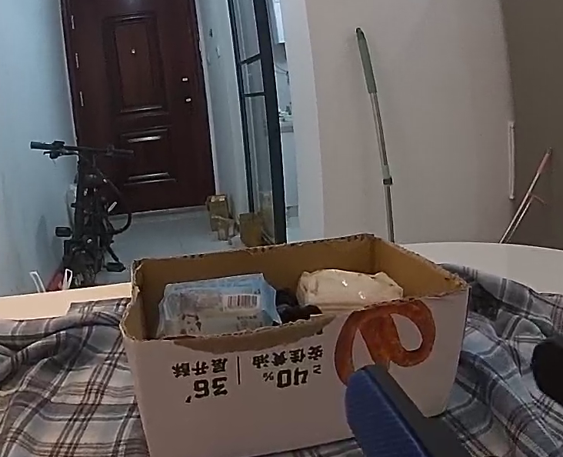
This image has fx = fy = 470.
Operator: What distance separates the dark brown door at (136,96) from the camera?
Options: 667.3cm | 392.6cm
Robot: 392.6cm
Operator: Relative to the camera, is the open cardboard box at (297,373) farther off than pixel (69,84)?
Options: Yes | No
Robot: No
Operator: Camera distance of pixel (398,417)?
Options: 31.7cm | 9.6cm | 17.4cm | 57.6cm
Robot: 9.6cm
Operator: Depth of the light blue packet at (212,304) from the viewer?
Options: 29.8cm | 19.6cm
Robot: 29.8cm
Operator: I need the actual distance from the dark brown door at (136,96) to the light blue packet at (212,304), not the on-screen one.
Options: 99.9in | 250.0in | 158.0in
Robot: 158.0in
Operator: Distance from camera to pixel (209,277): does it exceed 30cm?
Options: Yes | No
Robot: Yes
